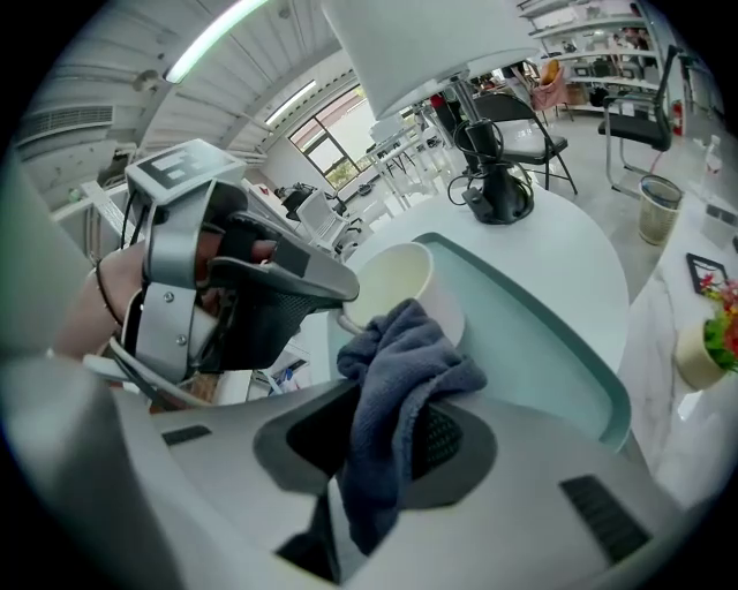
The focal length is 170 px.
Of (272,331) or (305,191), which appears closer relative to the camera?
(272,331)

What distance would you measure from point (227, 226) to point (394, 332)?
0.12 metres

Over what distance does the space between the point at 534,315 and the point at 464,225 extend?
18.5 cm

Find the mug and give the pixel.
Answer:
(392,281)

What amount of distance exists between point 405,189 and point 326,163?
2.62 m

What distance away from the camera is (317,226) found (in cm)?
162.6

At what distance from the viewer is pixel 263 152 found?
128.93 inches

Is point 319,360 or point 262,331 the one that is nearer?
point 262,331

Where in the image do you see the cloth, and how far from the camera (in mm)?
(404, 356), 84 mm

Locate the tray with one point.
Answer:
(542,335)

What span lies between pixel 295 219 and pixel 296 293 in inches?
91.42

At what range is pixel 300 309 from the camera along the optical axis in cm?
12.3

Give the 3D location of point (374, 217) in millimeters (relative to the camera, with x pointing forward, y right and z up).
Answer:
(2575, 9, 1185)

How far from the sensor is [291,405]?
66mm

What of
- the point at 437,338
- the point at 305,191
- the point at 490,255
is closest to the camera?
the point at 437,338

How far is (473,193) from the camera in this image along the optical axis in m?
0.22

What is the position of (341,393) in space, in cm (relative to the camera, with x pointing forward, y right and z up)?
(8.3, -1.7, -5.2)

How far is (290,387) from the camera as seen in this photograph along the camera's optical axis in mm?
893

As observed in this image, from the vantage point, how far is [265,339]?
10.8 centimetres

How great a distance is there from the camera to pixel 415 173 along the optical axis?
2.77 meters
